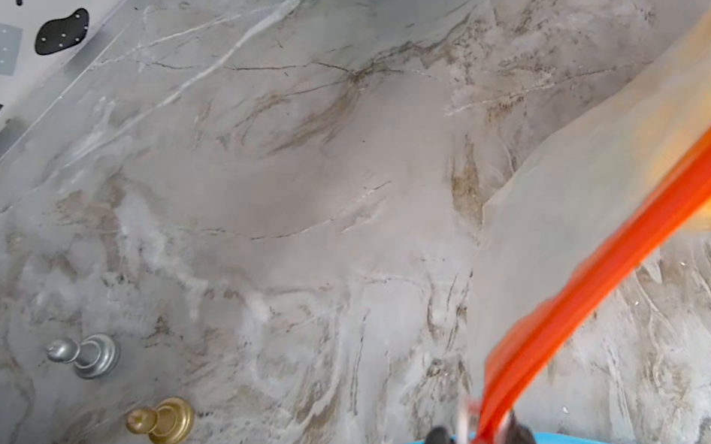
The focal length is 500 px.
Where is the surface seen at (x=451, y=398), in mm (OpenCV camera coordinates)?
(59, 98, 309)

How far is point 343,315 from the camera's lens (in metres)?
0.34

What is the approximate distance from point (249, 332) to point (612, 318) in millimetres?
229

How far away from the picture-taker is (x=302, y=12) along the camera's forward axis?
43.3cm

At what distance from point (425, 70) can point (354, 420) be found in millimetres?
234

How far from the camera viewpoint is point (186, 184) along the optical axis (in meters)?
0.40

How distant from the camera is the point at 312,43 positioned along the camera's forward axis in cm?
42.0

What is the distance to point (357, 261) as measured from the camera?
351 mm

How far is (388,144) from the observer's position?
0.37m

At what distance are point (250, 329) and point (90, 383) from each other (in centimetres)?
9.9

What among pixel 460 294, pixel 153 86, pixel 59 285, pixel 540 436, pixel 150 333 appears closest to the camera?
pixel 540 436

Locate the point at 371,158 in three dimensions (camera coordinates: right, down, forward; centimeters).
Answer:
(1.4, -4.4, 37.3)

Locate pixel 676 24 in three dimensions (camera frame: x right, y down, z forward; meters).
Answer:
(0.253, -0.146, 0.343)

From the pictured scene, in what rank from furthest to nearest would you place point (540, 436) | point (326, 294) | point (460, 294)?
point (326, 294)
point (460, 294)
point (540, 436)

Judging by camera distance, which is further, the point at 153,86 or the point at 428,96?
the point at 153,86

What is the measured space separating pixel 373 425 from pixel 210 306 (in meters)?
0.13

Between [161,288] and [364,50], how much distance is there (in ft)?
0.69

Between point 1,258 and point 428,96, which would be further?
point 1,258

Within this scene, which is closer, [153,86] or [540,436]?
[540,436]

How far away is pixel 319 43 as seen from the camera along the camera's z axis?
1.372 ft

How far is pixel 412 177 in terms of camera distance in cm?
36.0

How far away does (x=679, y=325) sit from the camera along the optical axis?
0.28 metres

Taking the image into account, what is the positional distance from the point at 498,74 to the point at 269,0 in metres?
0.21
